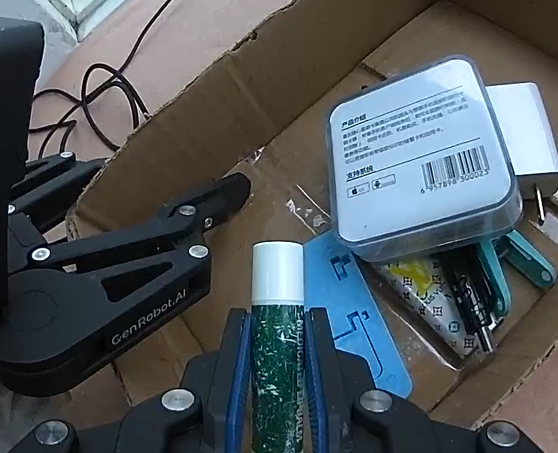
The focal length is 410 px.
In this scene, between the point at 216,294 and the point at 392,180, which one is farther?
the point at 216,294

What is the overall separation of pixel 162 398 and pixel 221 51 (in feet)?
0.843

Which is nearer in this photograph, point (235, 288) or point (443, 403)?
point (443, 403)

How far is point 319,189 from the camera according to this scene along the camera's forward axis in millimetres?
201

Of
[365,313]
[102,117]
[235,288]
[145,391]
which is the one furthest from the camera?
[102,117]

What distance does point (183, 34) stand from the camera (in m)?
0.306

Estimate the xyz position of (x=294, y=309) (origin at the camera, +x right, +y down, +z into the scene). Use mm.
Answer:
(4, 23, 114)

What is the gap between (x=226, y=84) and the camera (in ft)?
0.611

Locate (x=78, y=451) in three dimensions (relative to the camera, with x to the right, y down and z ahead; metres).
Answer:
(-0.039, 0.045, 0.066)

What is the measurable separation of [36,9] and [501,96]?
0.407 metres

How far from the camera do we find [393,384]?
145mm

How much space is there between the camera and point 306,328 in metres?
0.114

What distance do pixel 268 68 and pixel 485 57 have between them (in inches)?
4.68

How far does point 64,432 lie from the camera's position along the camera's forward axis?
0.065 meters

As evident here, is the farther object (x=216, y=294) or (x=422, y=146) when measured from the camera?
(x=216, y=294)

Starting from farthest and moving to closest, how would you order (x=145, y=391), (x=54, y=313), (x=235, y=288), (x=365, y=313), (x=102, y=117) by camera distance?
1. (x=102, y=117)
2. (x=235, y=288)
3. (x=365, y=313)
4. (x=145, y=391)
5. (x=54, y=313)

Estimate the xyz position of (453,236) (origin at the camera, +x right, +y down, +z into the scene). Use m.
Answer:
(0.061, 0.004, 0.136)

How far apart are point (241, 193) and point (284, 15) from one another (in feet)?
0.294

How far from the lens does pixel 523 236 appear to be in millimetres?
155

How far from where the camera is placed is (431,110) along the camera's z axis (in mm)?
143

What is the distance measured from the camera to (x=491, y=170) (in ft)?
0.400

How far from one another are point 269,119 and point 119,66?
191mm

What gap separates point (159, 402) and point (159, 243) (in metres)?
0.083
